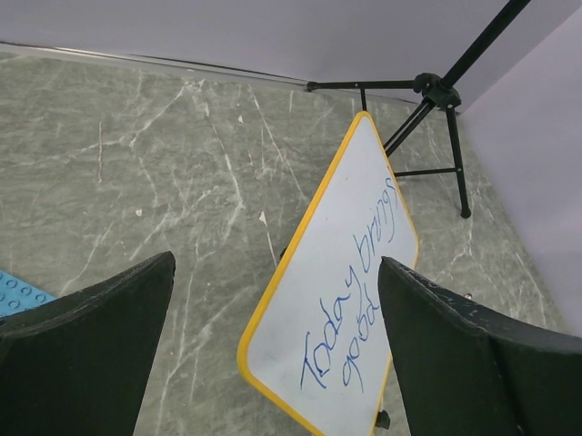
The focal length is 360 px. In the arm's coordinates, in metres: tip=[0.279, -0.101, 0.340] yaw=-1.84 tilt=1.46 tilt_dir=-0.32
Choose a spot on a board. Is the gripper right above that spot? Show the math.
Board: at (314, 349)
Where the gripper would land: (175, 375)
Offset right in the picture ≈ 0.112 m
Offset up in the picture ≈ 0.014 m
Picture right, in the arm's axes = (cos(yaw), sin(yaw)) = (cos(-1.84), sin(-1.84)) = (-0.266, -0.964)
Picture up, in the arm's axes = (-sin(yaw), cos(yaw)) = (0.964, -0.266)
Move = offset right * picture right + offset up * picture up = 0.112 * (-0.266, -0.964) + 0.014 * (0.964, -0.266) = (-0.016, -0.112) m
New position = tip + move = (0.279, -0.101) + (-0.016, -0.112) = (0.263, -0.213) m
Distance to move = sqrt((-0.016)^2 + (-0.112)^2) = 0.113 m
Lined up (within 0.02 m)? 0.113 >= 0.02, so no
